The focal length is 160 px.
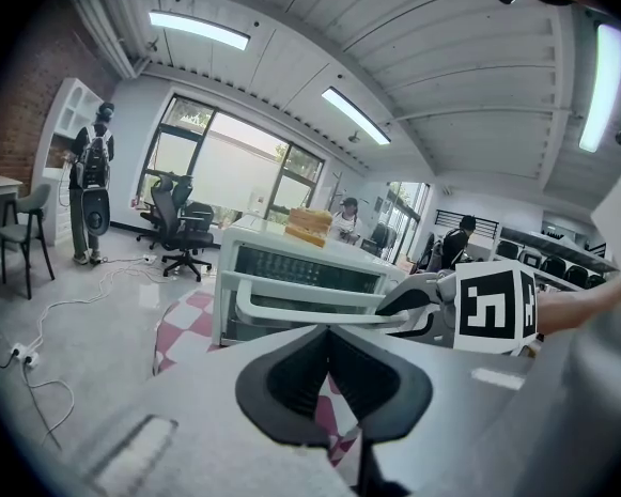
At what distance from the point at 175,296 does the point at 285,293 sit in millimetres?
1786

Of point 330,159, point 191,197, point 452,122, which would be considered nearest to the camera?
point 452,122

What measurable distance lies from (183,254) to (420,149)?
3725 mm

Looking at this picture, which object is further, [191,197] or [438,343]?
[191,197]

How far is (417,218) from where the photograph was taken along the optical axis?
4.501m

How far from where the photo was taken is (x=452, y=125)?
1.342m

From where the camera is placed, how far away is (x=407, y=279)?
0.204 metres

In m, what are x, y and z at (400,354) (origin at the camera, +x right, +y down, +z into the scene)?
(0.041, 0.050, 0.061)

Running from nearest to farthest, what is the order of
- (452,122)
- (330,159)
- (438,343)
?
1. (438,343)
2. (452,122)
3. (330,159)

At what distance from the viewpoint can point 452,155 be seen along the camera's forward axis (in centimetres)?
189.1

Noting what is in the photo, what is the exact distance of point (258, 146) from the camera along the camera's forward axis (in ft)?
9.333

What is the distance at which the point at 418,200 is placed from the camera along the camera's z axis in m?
4.438

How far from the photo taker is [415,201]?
440.3 centimetres

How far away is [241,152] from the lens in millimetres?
2736

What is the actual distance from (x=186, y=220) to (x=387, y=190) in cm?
470.2

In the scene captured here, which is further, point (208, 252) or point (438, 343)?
point (208, 252)

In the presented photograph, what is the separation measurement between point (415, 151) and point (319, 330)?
3.438m

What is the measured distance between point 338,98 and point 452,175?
2.483m

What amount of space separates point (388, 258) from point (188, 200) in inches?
207.83

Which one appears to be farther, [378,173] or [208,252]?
[378,173]

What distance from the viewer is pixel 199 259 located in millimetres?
2155

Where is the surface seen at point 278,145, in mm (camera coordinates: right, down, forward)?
(-692, -2124, 3002)

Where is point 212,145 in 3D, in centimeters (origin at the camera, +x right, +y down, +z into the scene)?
(-184.5, -187.7, 245.9)
